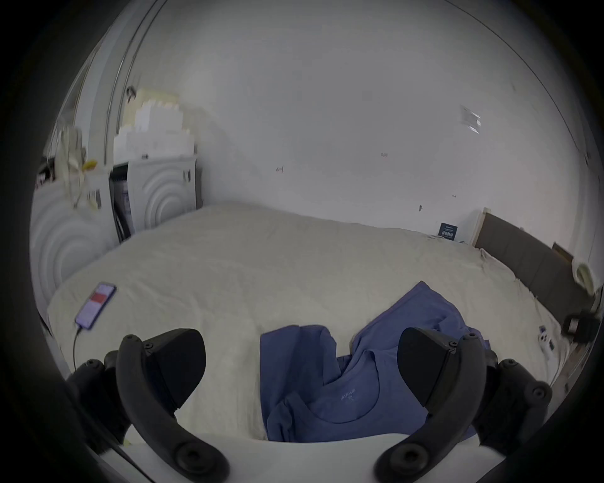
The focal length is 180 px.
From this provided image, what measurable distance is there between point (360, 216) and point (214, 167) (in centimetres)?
110.2

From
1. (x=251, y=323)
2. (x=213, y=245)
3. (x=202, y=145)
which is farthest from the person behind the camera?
(x=202, y=145)

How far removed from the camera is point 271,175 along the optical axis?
3.651ft

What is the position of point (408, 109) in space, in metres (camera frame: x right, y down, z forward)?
(0.672, -0.841, 0.795)

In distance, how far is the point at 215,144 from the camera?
3.497 feet

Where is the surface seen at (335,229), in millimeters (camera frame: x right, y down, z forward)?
(175, -66, 924)

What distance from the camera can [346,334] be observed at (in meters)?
0.34

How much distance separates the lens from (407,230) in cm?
107.0

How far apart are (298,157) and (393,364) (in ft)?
3.66

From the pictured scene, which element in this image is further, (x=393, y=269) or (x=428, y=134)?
(x=428, y=134)

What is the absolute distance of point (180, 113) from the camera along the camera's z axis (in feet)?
2.47

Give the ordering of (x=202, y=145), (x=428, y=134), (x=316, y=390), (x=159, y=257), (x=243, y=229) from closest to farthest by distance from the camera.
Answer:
(x=316, y=390)
(x=159, y=257)
(x=243, y=229)
(x=428, y=134)
(x=202, y=145)

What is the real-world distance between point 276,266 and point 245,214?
52.3 centimetres

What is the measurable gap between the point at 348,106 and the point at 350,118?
79mm

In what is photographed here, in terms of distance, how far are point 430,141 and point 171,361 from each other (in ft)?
4.57

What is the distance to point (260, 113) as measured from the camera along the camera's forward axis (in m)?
0.95

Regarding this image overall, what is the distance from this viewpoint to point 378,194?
3.470ft

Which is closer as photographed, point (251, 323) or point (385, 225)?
point (251, 323)

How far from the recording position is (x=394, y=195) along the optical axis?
1.04 meters

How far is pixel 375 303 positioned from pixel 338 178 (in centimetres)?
84.6

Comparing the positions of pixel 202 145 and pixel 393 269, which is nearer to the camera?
pixel 393 269

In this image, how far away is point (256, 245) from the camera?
2.085 feet

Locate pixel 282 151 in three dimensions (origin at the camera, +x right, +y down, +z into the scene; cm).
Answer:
(-12.4, -57.6, 104.1)
